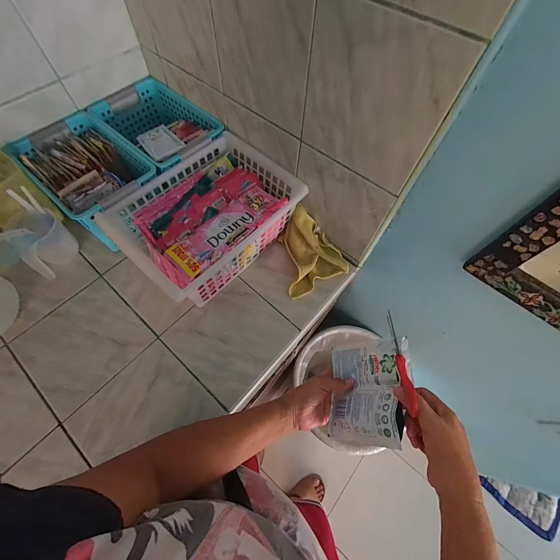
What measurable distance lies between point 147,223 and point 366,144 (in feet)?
1.462

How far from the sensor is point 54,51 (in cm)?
54.1

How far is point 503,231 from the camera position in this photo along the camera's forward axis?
36.6 cm

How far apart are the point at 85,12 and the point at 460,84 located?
2.275 feet

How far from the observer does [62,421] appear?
0.445 meters

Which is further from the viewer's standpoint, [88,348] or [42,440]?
[88,348]

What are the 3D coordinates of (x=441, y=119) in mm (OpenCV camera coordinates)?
(191, -190, 318)

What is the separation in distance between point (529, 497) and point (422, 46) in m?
1.589

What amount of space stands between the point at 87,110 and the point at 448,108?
73.4 cm

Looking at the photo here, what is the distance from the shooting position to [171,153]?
0.582m

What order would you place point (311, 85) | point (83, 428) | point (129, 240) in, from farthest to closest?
point (129, 240) > point (83, 428) > point (311, 85)

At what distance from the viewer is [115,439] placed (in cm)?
44.0

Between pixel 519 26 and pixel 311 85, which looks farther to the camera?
pixel 311 85

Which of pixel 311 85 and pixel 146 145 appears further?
pixel 146 145

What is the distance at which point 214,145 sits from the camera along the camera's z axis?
605 mm

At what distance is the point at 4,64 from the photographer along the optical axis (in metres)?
0.510

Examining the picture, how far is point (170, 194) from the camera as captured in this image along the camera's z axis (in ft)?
1.888

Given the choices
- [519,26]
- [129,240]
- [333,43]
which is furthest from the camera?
[129,240]

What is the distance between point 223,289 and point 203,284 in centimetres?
9.6

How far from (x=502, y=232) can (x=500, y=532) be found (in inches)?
57.45

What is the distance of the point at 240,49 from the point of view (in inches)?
17.54

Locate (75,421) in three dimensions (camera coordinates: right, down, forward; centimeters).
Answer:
(-34.0, 23.5, 44.7)

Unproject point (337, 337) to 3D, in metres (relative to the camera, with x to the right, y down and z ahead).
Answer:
(0.171, 0.170, 0.800)
